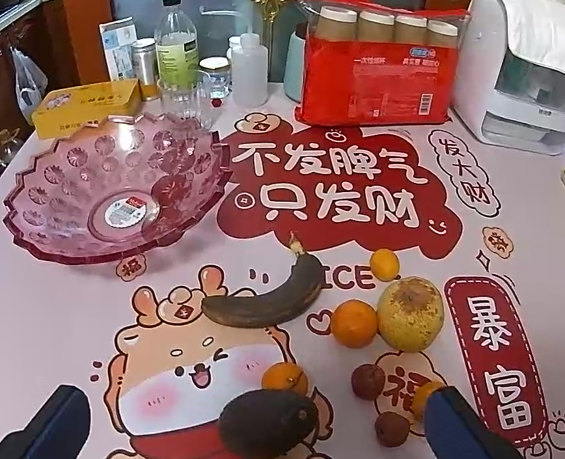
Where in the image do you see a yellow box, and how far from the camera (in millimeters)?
[85,105], 592 millimeters

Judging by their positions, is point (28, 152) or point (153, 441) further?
point (28, 152)

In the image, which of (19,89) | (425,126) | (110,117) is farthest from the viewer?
(19,89)

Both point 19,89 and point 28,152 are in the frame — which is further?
point 19,89

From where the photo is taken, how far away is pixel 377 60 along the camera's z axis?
0.573m

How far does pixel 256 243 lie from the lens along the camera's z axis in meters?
0.459

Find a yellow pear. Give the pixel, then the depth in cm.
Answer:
(411, 314), 34.1 cm

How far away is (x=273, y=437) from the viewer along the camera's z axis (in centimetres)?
25.8

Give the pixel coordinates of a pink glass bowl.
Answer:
(118, 190)

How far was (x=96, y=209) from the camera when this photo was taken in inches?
18.86

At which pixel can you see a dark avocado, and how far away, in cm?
(268, 421), 26.3 cm

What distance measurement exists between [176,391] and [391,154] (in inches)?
18.45

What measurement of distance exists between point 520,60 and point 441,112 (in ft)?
0.616

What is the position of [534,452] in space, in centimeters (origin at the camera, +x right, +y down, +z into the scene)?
(26.1, 21.1, 29.7)

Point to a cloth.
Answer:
(550, 30)

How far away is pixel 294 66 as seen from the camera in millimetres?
661

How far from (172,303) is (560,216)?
60.7 cm

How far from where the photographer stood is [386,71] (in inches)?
23.29

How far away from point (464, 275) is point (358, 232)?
141mm

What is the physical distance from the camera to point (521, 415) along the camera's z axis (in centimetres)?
32.5

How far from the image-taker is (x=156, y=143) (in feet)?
1.653

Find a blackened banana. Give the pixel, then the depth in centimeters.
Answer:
[265, 301], 37.2 centimeters

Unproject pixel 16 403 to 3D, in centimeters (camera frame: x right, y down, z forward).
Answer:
(-25.6, 16.2, 29.7)
